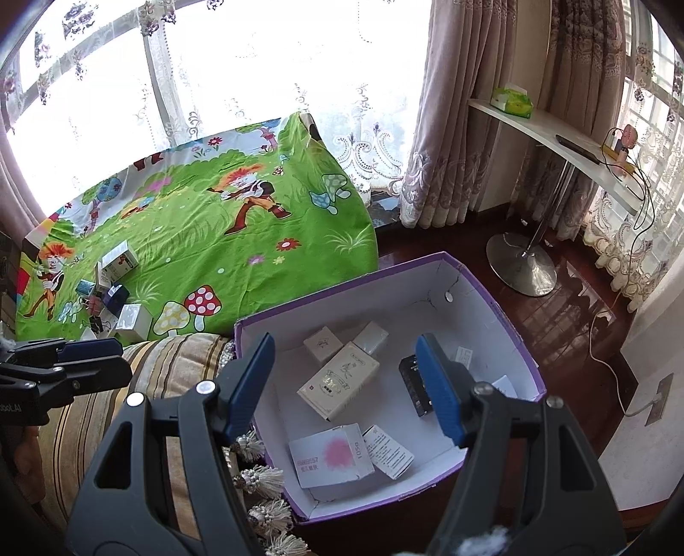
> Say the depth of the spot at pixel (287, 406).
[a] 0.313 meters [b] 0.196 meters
a
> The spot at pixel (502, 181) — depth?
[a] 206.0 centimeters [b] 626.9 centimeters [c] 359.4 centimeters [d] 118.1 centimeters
d
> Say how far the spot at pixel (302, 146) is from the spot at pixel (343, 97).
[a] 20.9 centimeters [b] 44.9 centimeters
b
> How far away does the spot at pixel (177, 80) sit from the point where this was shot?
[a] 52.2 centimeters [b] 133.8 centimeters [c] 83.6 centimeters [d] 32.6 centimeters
a
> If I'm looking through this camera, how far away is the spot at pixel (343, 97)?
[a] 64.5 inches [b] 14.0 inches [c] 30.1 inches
c
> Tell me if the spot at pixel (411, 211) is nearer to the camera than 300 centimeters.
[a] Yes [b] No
a
